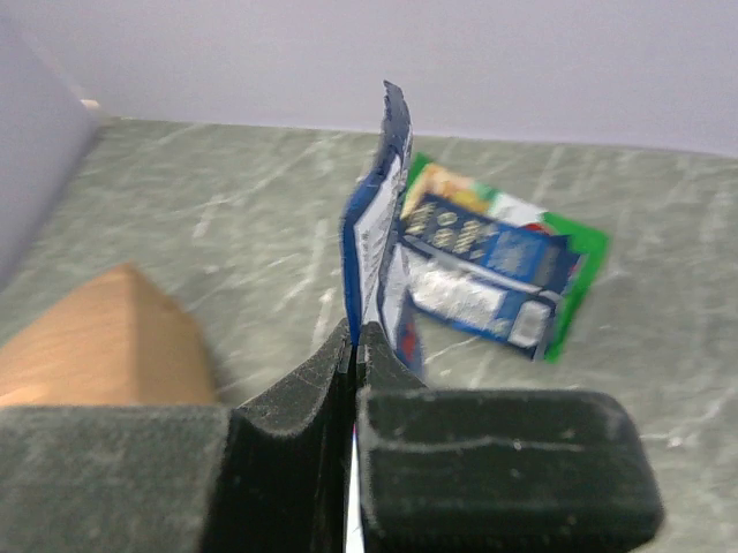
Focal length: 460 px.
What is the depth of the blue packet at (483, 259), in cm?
57.8
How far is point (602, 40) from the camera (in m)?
0.507
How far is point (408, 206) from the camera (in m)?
0.592
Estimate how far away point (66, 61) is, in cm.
72.9
